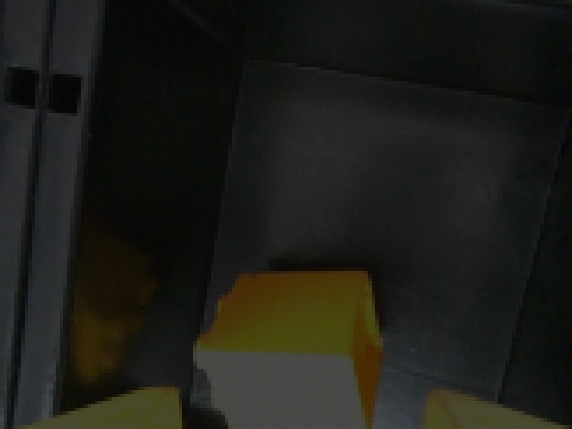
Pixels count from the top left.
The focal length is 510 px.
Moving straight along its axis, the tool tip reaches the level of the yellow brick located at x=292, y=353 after 2.3 centimeters.
